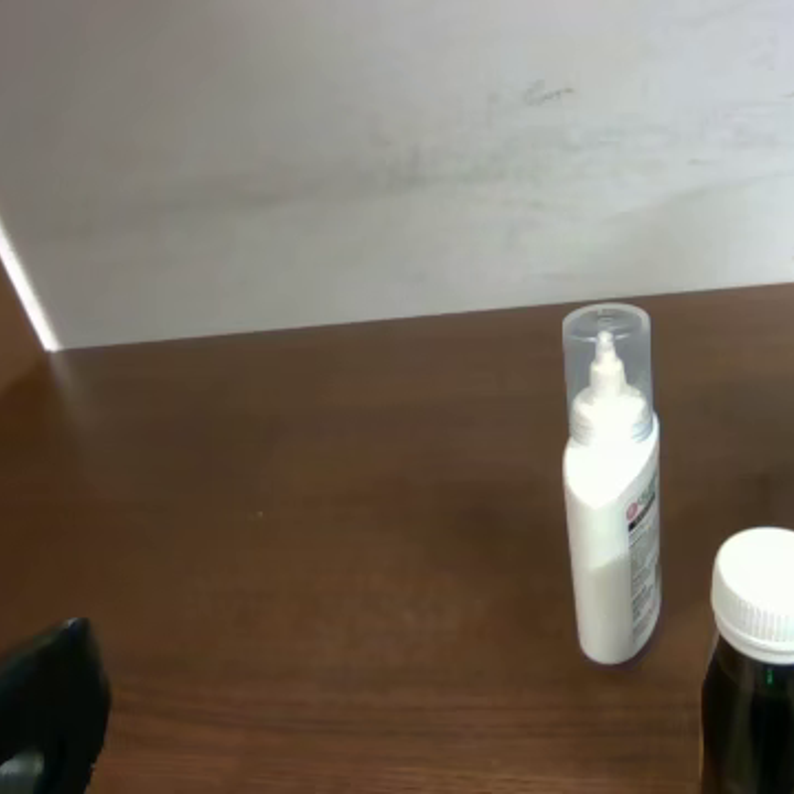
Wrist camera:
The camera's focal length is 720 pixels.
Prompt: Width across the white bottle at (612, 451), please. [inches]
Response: I'd put it at 1.3 in.

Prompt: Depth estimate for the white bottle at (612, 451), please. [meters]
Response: 0.245 m.

